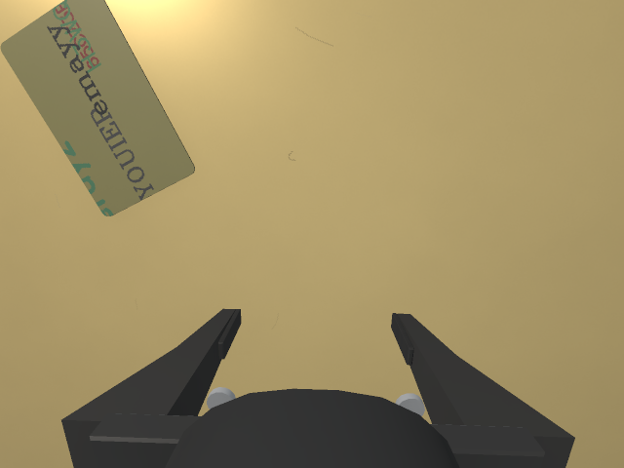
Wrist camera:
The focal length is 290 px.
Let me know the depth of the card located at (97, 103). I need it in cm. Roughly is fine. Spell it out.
thirteen centimetres
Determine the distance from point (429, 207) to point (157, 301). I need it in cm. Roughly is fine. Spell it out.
fifteen centimetres
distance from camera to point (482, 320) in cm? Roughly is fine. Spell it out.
fifteen centimetres
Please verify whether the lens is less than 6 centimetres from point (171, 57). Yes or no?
no
